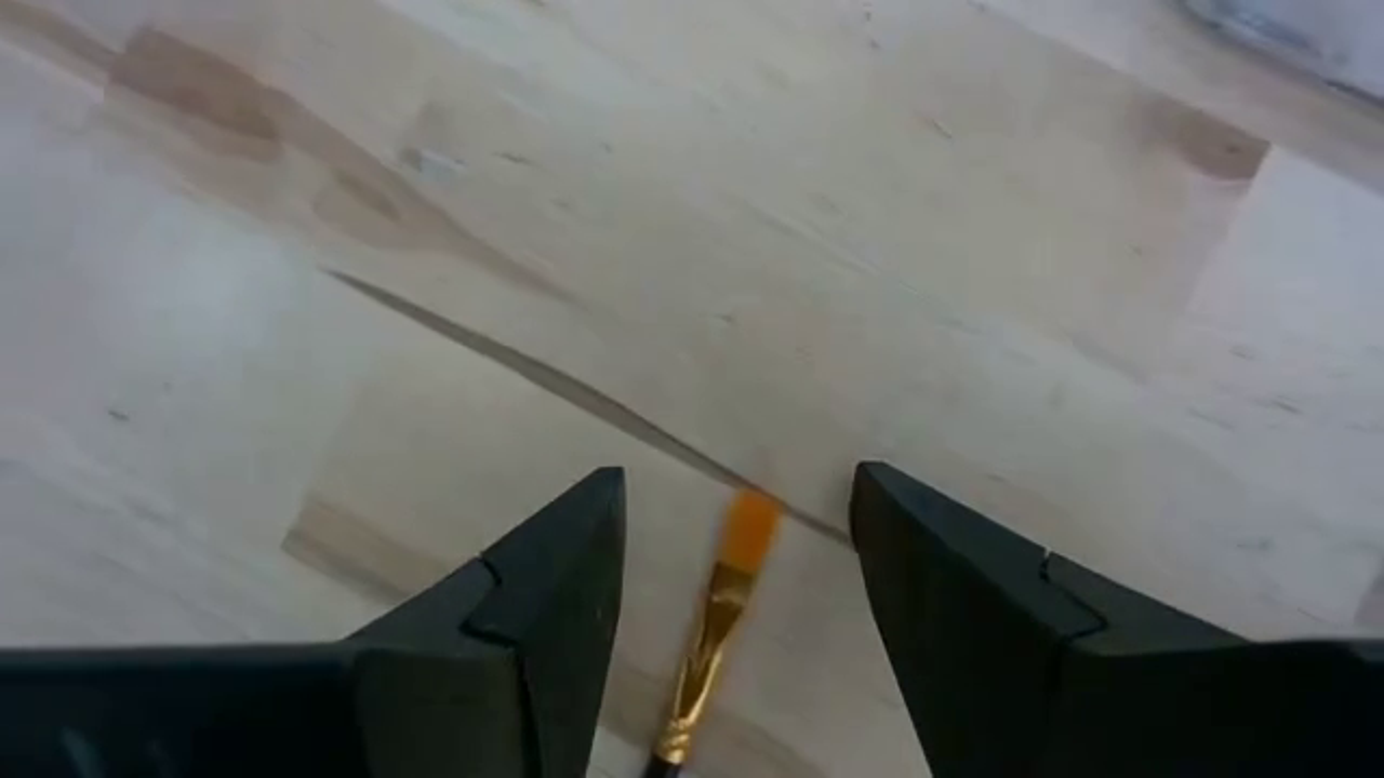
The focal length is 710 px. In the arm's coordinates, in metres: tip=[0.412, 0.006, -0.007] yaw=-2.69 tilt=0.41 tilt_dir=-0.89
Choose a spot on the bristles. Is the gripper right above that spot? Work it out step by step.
Bristles: pixel (749, 532)
Spot straight below the gripper: (758, 502)
Error right in the picture ≈ -0.001 m
Error up in the picture ≈ -0.005 m
Picture right, in the arm's axes = (cos(yaw), sin(yaw)) = (cos(-2.69), sin(-2.69)) = (-0.900, -0.436)
Picture up, in the arm's axes = (-sin(yaw), cos(yaw)) = (0.436, -0.900)
Move = error right × picture right + error up × picture up = -0.001 × (-0.900, -0.436) + (-0.005) × (0.436, -0.900) = (-0.001, 0.005) m
New position = tip + move = (0.412, 0.006) + (-0.001, 0.005) = (0.411, 0.011) m
Distance to move = √((-0.001)² + 0.005²) = 0.005 m
Lined up (within 0.02 m)? 0.005 < 0.02, so yes
